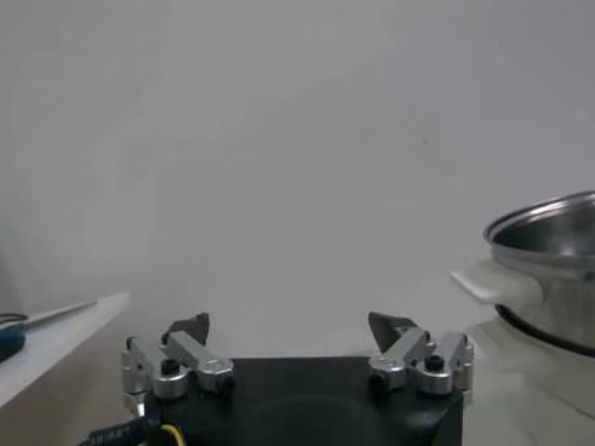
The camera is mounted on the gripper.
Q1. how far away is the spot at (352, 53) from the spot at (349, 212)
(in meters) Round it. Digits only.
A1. 0.25

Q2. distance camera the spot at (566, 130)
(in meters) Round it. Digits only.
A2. 0.64

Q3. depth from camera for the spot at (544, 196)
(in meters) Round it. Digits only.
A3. 0.65

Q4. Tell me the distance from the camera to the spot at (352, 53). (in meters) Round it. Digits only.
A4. 0.64

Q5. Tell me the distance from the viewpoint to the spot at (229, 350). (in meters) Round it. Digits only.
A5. 0.69

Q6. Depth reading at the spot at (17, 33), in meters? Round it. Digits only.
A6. 0.63

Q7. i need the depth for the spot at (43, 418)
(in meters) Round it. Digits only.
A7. 0.69

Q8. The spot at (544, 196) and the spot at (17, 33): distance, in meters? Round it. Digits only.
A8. 0.89

